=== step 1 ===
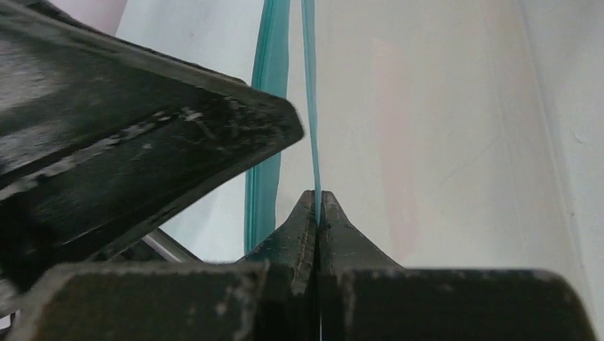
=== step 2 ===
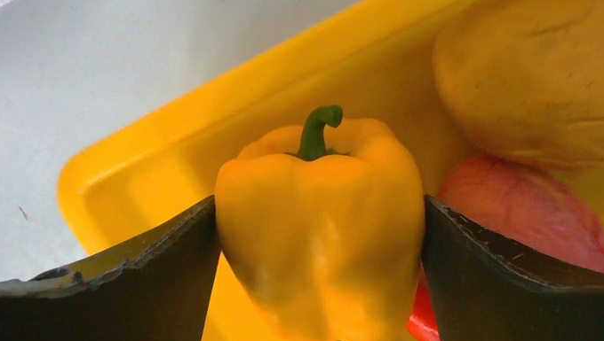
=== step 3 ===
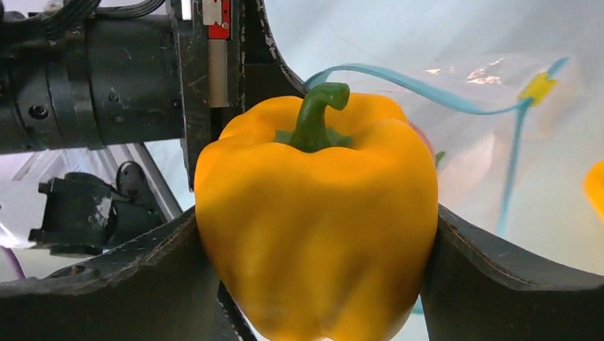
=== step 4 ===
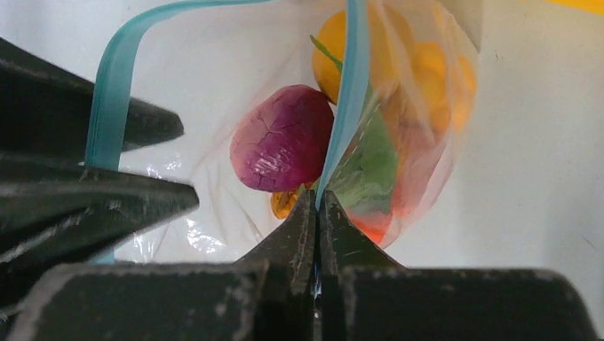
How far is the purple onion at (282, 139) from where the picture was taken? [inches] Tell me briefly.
From the viewpoint of this photo, the purple onion at (282, 139) is 8.7 inches away.
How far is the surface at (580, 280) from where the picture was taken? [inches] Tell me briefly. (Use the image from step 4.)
The surface at (580, 280) has a depth from the camera of 11.9 inches.
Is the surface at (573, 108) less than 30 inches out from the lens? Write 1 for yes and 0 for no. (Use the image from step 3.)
1
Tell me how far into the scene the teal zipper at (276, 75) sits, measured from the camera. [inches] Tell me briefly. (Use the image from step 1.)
The distance from the camera to the teal zipper at (276, 75) is 15.8 inches.
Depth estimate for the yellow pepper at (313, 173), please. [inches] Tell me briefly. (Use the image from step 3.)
Looking through the camera, the yellow pepper at (313, 173) is about 3.9 inches away.
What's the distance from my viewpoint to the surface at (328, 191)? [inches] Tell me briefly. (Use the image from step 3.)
The surface at (328, 191) has a depth from the camera of 3.8 inches.
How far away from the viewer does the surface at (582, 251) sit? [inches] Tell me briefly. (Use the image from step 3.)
The depth of the surface at (582, 251) is 11.7 inches.
